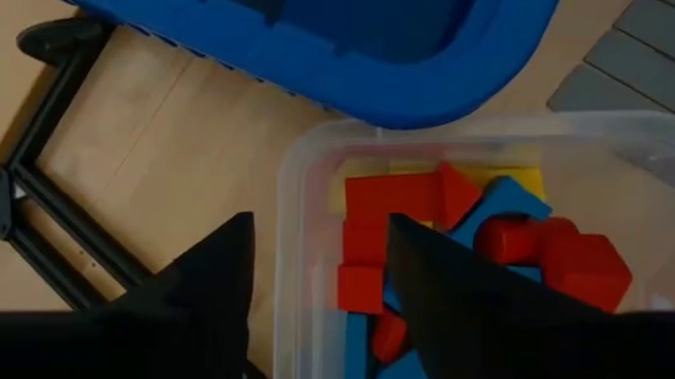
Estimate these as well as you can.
**What does the arm have to do, in the gripper's frame, to bring its fingertips to the red block @ 362,285?**
Right: 1.4 inches, then down: 3.9 inches, then forward: 4.1 inches

